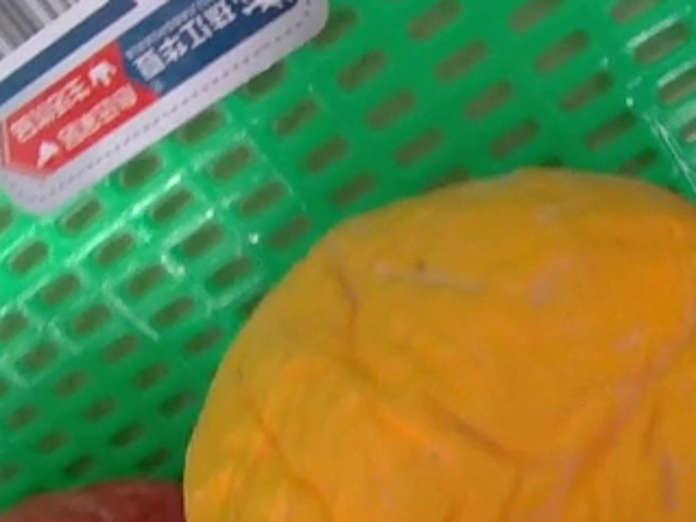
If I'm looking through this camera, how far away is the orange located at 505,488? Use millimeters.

76

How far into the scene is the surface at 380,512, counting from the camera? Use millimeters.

78

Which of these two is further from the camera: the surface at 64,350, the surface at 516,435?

surface at 64,350

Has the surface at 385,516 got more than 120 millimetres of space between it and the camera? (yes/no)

no

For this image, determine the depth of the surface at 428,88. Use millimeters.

119

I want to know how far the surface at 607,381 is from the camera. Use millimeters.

79

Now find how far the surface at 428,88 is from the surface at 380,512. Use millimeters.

63

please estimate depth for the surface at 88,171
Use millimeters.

128

